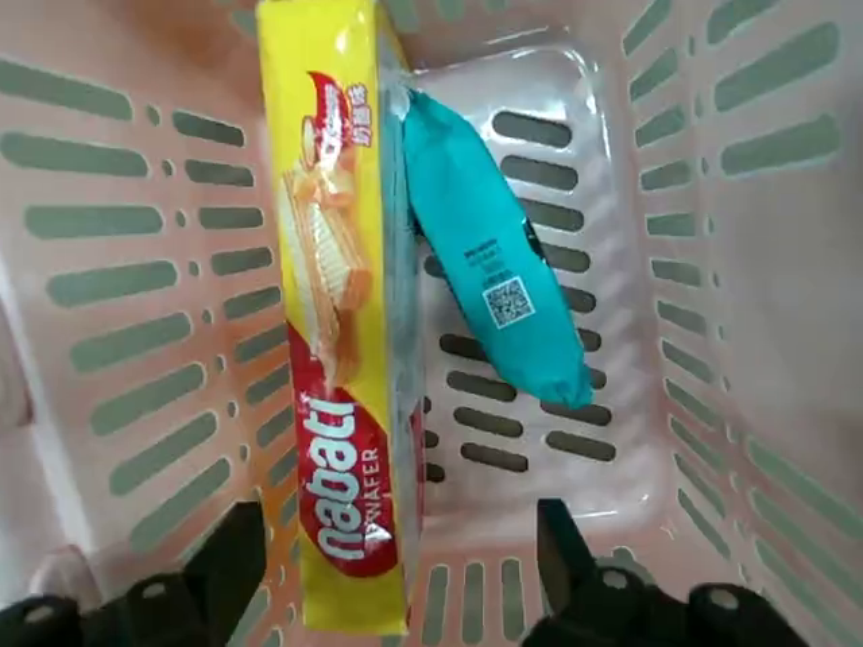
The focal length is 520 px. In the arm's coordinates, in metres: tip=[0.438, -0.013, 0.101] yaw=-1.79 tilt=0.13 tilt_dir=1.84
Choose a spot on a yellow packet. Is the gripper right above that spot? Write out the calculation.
Yellow packet: at (331, 57)
Spot straight below the gripper: (413, 482)
Gap right in the image ≈ -0.017 m
Gap up in the image ≈ 0.126 m
Image right, in the arm's axes = (cos(yaw), sin(yaw)) = (cos(-1.79), sin(-1.79)) = (-0.217, -0.976)
Image up, in the arm's axes = (-sin(yaw), cos(yaw)) = (0.976, -0.217)
Move = gap right × image right + gap up × image up = -0.017 × (-0.217, -0.976) + 0.126 × (0.976, -0.217) = (0.127, -0.011) m
Target = tip + move = (0.438, -0.013) + (0.127, -0.011) = (0.565, -0.024) m
Distance to move = √(0.127² + (-0.011)²) = 0.127 m
Lined up (within 0.02 m)? 0.127 ≥ 0.02, so no
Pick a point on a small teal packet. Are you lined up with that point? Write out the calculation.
Small teal packet: at (478, 229)
Spot straight below the gripper: (413, 482)
Gap right in the image ≈ 0.020 m
Gap up in the image ≈ 0.082 m
Image right, in the arm's axes = (cos(yaw), sin(yaw)) = (cos(-1.79), sin(-1.79)) = (-0.217, -0.976)
Image up, in the arm's axes = (-sin(yaw), cos(yaw)) = (0.976, -0.217)
Move = gap right × image right + gap up × image up = 0.020 × (-0.217, -0.976) + 0.082 × (0.976, -0.217) = (0.076, -0.037) m
Target = tip + move = (0.438, -0.013) + (0.076, -0.037) = (0.514, -0.050) m
Distance to move = √(0.076² + (-0.037)²) = 0.085 m
Lined up (within 0.02 m)? 0.085 ≥ 0.02, so no
